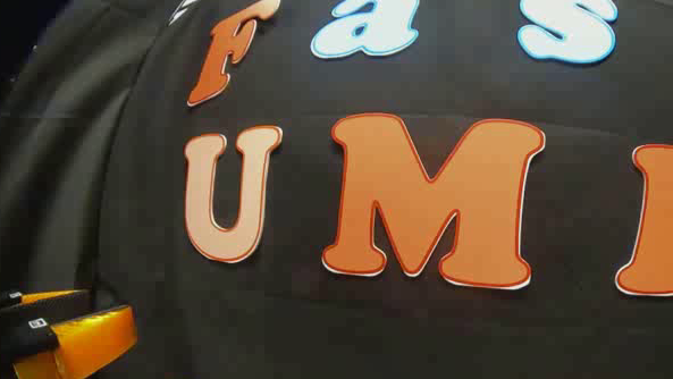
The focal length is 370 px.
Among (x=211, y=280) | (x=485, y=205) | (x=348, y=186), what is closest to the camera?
(x=485, y=205)

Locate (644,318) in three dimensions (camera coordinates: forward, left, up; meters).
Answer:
(0.400, -0.492, -0.230)

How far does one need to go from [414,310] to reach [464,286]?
9.4 centimetres

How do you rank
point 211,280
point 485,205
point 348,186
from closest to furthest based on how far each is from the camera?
point 485,205, point 348,186, point 211,280

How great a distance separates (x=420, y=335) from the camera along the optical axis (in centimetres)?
54.2

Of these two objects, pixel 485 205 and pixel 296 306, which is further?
pixel 296 306

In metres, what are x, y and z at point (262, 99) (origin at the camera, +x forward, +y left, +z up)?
(0.696, 0.159, 0.201)

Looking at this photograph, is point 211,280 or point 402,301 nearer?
point 402,301

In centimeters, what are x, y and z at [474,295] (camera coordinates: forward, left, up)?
(51.0, -21.0, -18.6)

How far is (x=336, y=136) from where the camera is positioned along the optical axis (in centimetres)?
61.2

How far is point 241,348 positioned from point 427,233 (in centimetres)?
47.4

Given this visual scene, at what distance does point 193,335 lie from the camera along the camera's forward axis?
2.371ft

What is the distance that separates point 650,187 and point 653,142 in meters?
0.090

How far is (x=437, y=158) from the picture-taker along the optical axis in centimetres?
54.6

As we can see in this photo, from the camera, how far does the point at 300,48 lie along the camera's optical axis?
0.681m

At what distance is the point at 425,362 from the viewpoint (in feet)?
1.769

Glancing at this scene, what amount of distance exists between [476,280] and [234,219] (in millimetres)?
465

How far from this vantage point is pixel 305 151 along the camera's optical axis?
0.637 m

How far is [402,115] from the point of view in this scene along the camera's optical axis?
0.575 metres

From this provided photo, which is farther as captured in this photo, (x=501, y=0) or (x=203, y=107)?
(x=203, y=107)

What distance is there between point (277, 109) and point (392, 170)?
0.272 m

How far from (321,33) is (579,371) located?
862 mm

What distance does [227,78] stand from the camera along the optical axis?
75.1 centimetres
